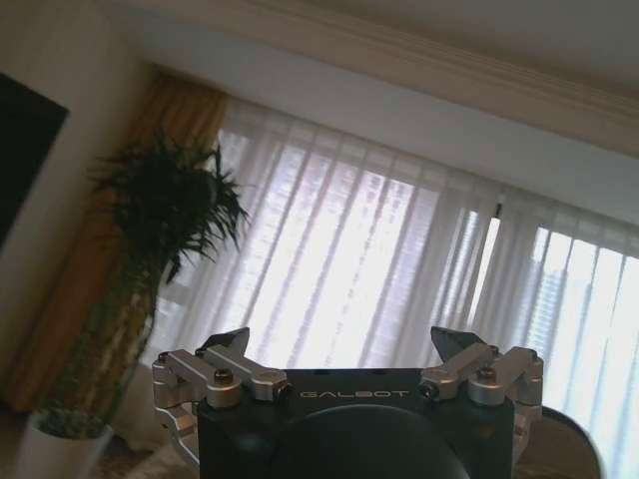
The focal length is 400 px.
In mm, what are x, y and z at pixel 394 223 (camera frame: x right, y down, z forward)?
(484, -137, 2600)

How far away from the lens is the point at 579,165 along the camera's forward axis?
1957 millimetres

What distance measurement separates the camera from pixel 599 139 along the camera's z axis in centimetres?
174.8

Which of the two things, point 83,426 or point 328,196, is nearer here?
point 83,426

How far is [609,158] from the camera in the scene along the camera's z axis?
5.939 ft

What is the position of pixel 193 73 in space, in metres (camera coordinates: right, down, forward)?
(-0.790, -1.050, 2.411)

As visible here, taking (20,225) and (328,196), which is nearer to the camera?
(20,225)

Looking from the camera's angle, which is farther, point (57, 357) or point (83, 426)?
point (57, 357)

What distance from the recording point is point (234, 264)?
2557 mm

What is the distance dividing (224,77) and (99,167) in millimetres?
950

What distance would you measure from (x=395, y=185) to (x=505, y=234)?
800 millimetres

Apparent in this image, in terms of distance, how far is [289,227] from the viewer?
2.598 meters

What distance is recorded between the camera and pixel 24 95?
1.656 metres

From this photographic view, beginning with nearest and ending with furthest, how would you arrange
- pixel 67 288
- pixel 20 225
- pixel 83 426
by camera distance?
pixel 83 426
pixel 20 225
pixel 67 288

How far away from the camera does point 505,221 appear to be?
8.638 feet

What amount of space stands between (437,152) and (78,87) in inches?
80.07

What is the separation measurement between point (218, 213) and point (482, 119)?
138.9cm

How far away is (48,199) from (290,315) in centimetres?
151.9

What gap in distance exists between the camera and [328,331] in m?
2.470

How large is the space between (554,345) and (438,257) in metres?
0.903

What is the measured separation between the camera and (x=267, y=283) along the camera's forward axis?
8.293 feet

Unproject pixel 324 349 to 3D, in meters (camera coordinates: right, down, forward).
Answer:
(0.022, 0.661, 2.452)

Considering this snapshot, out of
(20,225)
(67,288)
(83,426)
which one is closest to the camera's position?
(83,426)
